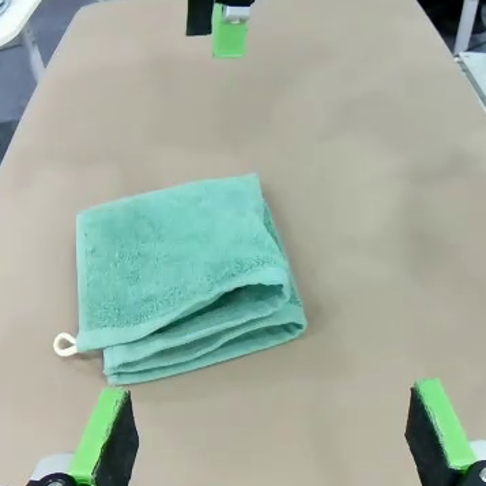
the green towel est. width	17.8 centimetres
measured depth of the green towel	39.8 centimetres
